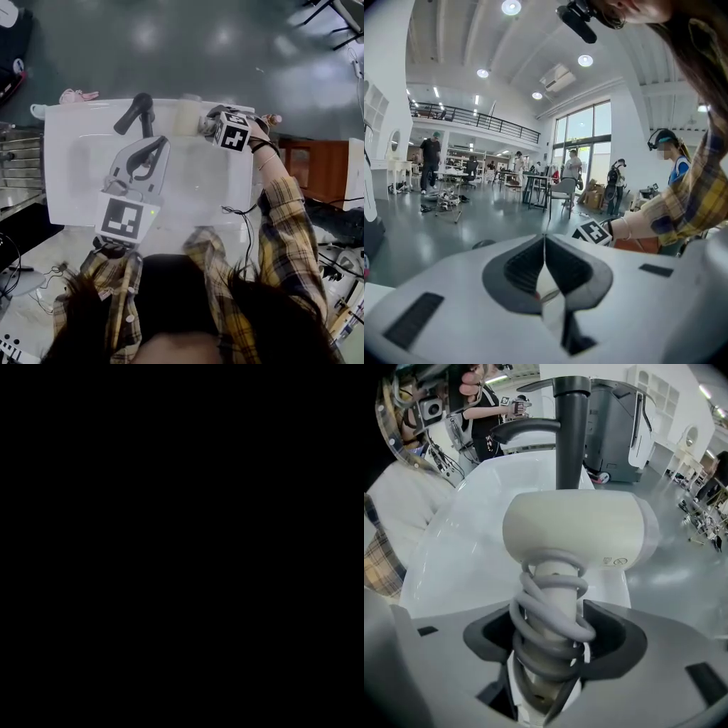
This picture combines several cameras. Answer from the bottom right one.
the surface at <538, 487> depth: 14.4 in
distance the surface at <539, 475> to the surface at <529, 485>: 2.1 in
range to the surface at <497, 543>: 11.1 in
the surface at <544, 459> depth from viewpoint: 12.7 in
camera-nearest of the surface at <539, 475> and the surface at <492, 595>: The surface at <492, 595>
